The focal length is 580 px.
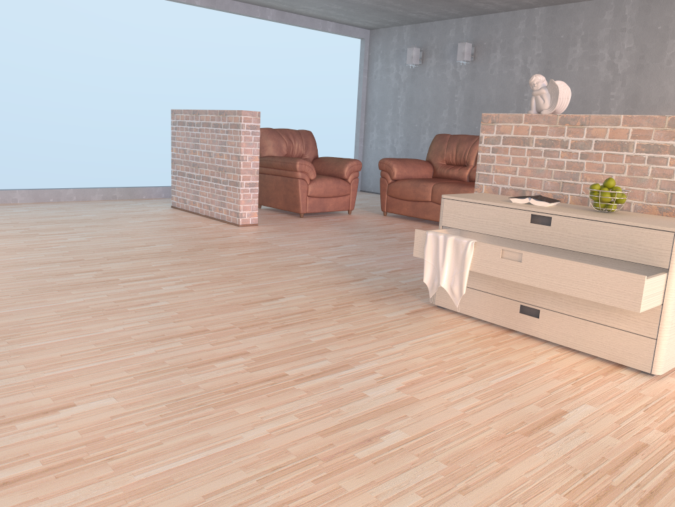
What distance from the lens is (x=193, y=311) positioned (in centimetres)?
290

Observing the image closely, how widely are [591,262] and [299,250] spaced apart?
7.75 ft

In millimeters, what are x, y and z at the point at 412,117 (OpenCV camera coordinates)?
(1087, -1969, 8496)

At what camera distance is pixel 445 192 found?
19.6 ft

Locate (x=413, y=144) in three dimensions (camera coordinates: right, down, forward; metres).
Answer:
(1.11, -1.58, 8.53)

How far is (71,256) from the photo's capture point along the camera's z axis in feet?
12.9

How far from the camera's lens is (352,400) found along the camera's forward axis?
2.02 metres

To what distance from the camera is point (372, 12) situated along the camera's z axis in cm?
768

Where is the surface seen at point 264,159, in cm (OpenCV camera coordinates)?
(-81, -103, 643)

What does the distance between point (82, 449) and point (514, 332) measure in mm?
1989

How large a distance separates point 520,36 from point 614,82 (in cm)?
134

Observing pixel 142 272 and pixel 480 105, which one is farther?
pixel 480 105

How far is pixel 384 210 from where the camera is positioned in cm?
667

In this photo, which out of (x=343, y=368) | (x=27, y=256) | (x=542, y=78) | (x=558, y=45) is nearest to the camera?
(x=343, y=368)

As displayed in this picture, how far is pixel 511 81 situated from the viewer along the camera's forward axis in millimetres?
7239

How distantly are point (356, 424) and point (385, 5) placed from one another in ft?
21.2

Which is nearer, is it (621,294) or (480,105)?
(621,294)

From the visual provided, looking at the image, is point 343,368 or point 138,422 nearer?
point 138,422

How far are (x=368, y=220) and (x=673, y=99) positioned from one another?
3.31 metres

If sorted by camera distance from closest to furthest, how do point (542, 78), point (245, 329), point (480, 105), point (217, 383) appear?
point (217, 383), point (245, 329), point (542, 78), point (480, 105)

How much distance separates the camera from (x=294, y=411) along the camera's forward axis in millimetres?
1920

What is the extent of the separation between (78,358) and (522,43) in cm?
652

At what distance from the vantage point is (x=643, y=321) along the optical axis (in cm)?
236
